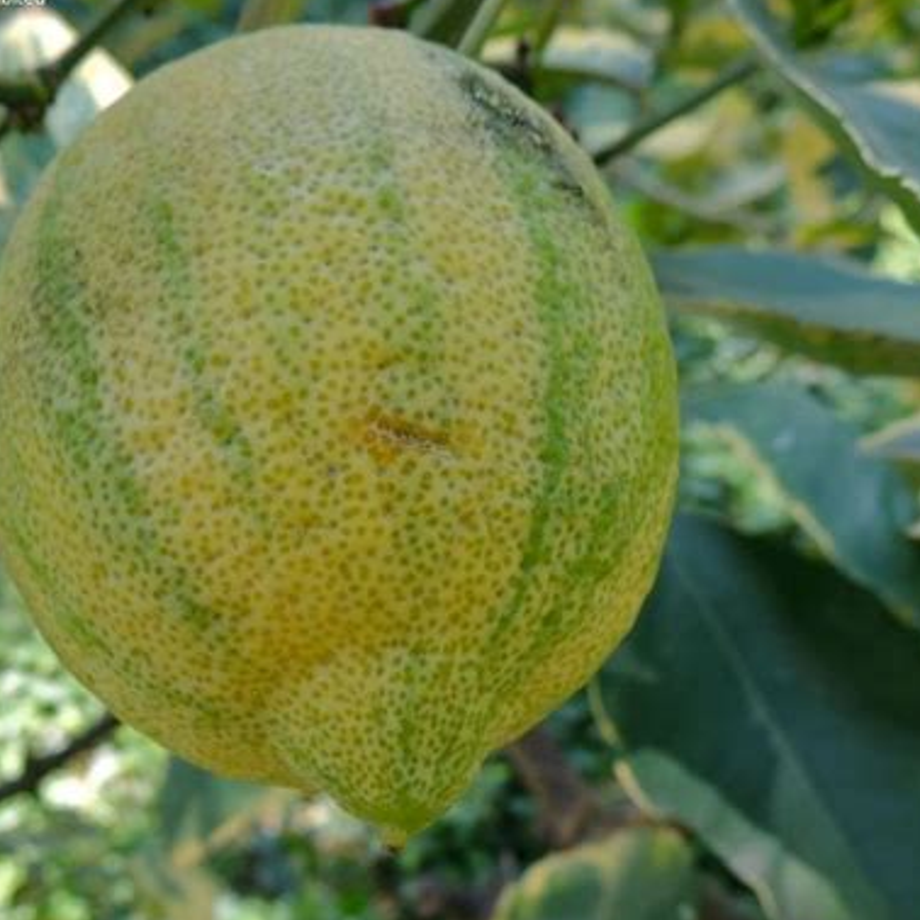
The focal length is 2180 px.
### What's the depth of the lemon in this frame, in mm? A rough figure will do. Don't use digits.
Two hundred sixteen millimetres

